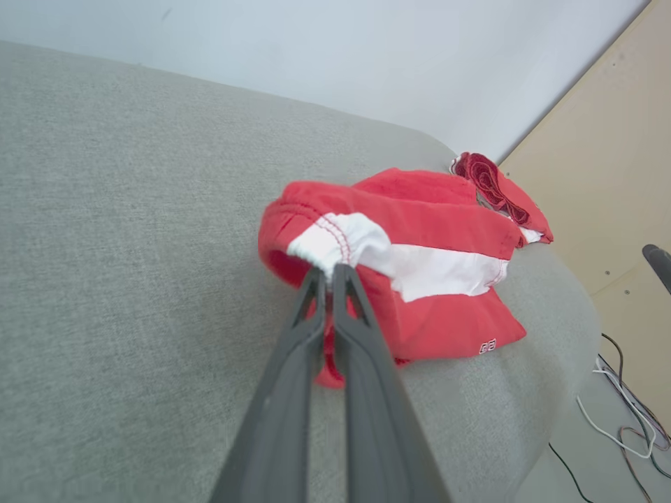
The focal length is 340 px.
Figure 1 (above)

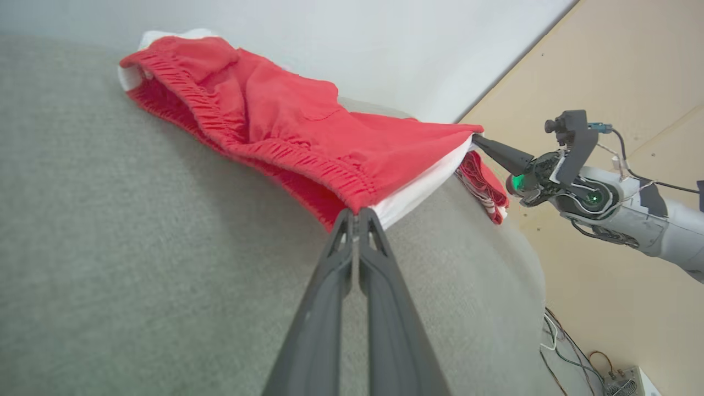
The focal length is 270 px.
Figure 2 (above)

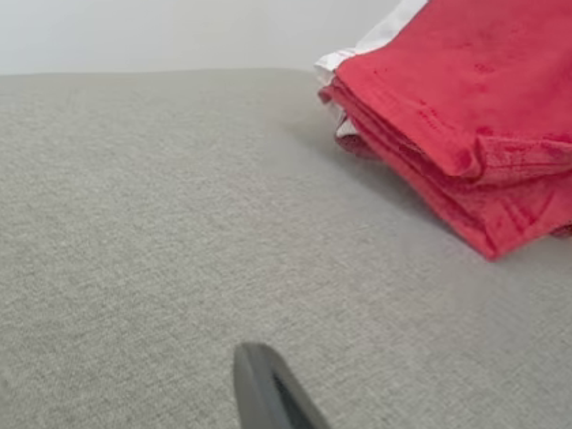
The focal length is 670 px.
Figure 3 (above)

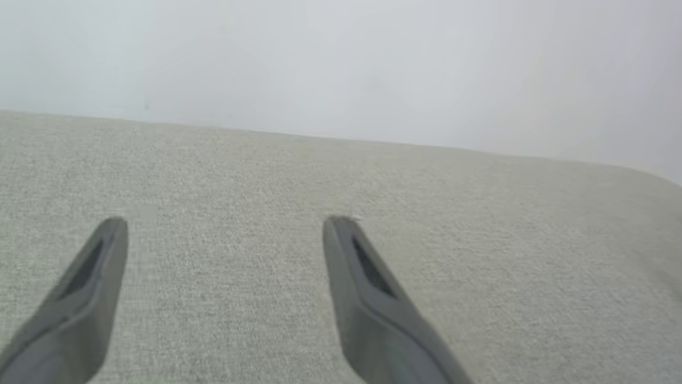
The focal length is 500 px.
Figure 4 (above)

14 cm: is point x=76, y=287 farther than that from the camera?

no

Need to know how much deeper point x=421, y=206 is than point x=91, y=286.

roughly 26.5 cm

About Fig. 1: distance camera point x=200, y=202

roughly 21.2 cm

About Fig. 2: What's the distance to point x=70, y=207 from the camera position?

roughly 10.1 cm

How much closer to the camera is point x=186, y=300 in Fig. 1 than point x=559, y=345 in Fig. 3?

12.3 cm

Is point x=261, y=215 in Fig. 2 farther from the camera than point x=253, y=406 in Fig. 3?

yes

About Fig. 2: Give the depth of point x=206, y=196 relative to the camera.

roughly 14.3 cm

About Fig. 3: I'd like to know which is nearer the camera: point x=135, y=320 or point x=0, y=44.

point x=135, y=320

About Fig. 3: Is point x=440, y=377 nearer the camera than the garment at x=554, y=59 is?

yes

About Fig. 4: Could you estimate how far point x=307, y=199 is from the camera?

roughly 30.0 cm

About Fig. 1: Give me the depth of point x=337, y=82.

roughly 69.1 cm

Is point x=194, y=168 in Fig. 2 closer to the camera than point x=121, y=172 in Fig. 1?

yes

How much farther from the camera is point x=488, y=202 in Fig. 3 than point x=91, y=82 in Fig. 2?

20.9 cm

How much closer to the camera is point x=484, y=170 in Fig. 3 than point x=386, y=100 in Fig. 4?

32.6 cm

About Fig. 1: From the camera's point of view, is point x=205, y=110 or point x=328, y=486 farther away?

point x=205, y=110

